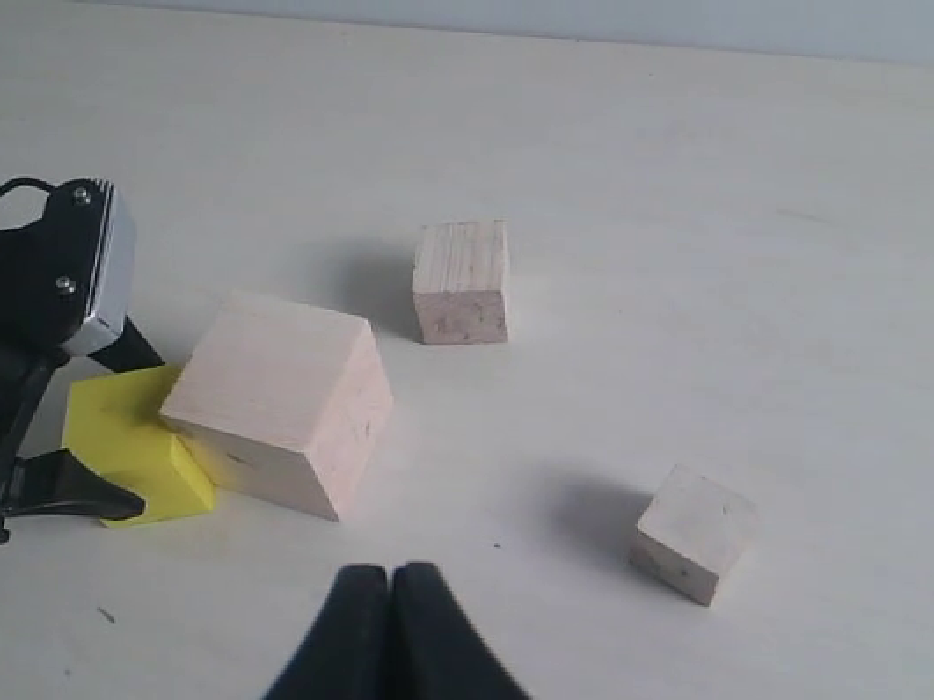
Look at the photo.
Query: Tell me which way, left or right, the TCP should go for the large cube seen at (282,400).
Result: Confirmed: left.
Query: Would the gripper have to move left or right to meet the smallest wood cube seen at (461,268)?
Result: The smallest wood cube seen at (461,268)? right.
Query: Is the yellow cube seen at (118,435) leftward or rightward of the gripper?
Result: Pretty sure it's left.
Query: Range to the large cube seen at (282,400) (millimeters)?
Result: That's 409 millimeters.
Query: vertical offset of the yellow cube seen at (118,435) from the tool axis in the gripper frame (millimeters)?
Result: For the arm to point straight at the yellow cube seen at (118,435), its up/down shift in the gripper's frame is 103 millimeters down.
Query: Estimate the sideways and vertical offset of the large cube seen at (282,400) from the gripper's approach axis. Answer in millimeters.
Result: Aligning the claw with the large cube seen at (282,400) in gripper coordinates takes 44 millimeters left and 75 millimeters down.
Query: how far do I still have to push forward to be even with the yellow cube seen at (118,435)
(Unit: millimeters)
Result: The yellow cube seen at (118,435) is 305 millimeters ahead.
